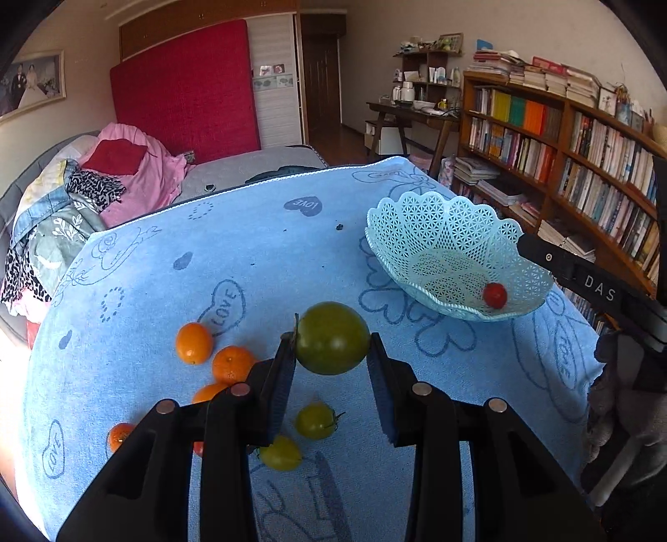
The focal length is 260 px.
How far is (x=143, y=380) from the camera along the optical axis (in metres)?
0.191

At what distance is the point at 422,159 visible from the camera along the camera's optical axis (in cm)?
194.4

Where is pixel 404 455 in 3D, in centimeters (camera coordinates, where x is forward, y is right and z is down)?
(15.1, 5.5, 13.5)

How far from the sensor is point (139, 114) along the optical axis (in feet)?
6.367

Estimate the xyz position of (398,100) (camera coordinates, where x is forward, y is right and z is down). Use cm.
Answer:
(177.3, 57.6, -149.7)

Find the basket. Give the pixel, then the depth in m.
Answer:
[421,234], 0.323 m

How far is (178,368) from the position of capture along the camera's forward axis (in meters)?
0.207

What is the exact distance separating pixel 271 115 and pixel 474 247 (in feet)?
10.666

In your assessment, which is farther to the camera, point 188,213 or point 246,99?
point 246,99

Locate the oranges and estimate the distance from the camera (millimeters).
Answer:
(194,342), 201 millimeters

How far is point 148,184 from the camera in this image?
1.197m

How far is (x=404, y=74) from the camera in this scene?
191.6cm

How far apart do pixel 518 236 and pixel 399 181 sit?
261mm

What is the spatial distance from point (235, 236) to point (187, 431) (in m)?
0.337

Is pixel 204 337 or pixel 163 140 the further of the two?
pixel 163 140

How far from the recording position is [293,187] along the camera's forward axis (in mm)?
490

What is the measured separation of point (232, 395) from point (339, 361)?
45 millimetres

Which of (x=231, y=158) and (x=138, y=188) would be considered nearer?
(x=138, y=188)

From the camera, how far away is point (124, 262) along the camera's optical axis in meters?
0.326
